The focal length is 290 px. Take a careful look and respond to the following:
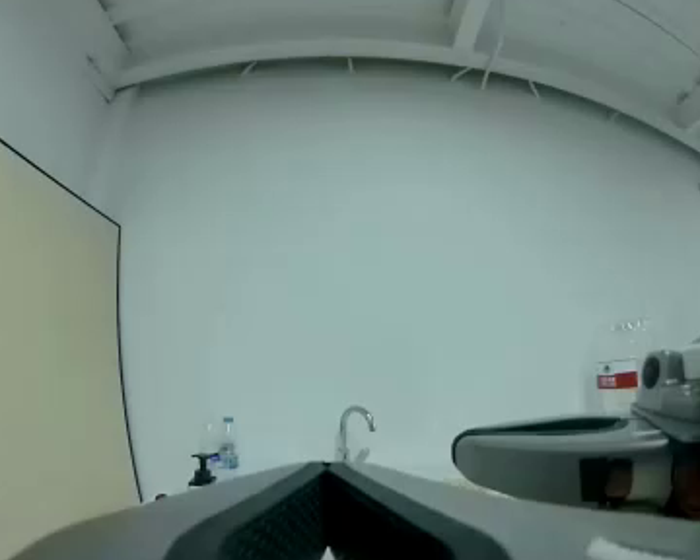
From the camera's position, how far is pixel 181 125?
4.497 ft

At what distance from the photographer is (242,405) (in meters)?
0.961

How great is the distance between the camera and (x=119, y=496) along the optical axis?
0.715 metres

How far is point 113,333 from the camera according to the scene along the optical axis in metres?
0.980

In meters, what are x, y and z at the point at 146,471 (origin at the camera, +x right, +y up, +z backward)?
(-0.788, -0.737, -0.836)

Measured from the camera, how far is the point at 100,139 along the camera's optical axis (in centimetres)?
127.3

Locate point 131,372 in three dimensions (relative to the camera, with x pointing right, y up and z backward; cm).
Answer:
(-88.3, -35.8, -95.8)

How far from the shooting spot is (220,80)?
149.6 cm

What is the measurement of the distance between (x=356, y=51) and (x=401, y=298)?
139.1 centimetres

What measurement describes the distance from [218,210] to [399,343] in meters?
0.941

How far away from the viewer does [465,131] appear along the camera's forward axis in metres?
1.423

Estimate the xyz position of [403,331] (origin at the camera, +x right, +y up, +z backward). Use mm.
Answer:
(202, -191, -1081)

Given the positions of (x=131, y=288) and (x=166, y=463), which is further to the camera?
(x=131, y=288)

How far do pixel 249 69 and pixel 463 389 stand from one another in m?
1.994

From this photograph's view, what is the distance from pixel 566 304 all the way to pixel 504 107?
45.28 inches

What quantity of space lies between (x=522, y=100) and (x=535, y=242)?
1.002 meters

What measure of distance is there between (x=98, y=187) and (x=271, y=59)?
1.175m

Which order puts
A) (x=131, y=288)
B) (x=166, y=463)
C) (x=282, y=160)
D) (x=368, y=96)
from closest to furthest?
(x=166, y=463)
(x=131, y=288)
(x=282, y=160)
(x=368, y=96)

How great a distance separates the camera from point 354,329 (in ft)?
3.523

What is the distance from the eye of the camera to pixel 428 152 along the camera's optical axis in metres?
1.357

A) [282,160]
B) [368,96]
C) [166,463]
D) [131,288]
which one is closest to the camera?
[166,463]

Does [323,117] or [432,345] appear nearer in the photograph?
[432,345]
